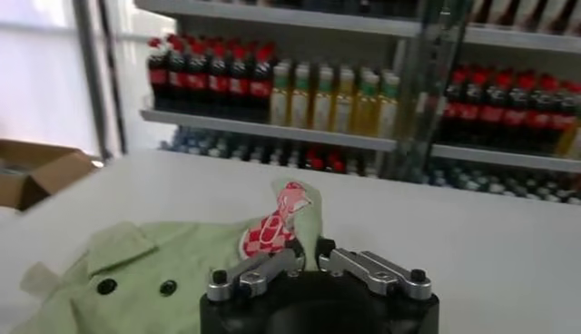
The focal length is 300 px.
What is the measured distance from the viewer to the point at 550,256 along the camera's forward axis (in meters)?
0.403

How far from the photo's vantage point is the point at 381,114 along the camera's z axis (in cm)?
98.2

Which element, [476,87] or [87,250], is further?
[476,87]

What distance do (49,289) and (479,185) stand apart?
1.226 meters

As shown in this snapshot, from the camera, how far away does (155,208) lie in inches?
16.56

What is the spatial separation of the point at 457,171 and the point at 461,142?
0.171m

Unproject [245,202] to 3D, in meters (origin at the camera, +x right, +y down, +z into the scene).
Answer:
(-0.068, 0.047, 0.452)

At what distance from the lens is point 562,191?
3.540 feet

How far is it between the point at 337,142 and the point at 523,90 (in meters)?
0.597

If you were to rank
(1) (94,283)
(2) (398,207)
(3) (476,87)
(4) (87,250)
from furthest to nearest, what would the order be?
(3) (476,87), (2) (398,207), (4) (87,250), (1) (94,283)

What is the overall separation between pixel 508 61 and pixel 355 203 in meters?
1.131

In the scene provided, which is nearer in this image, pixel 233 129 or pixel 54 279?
pixel 54 279

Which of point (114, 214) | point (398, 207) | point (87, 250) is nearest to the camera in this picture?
point (87, 250)

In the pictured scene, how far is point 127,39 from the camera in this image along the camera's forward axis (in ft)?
5.189

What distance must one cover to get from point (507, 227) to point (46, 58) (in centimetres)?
222.1

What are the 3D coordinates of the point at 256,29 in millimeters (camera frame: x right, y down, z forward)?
(-138, -572, 1199)

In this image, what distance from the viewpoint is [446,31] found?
30.47 inches

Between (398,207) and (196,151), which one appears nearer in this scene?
(398,207)

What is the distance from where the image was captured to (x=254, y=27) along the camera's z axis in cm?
119.6

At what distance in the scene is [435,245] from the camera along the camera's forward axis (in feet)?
1.320

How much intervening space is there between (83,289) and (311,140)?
80.2cm

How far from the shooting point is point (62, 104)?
178.2cm

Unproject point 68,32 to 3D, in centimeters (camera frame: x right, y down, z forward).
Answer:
(-120.1, -75.5, 160.4)
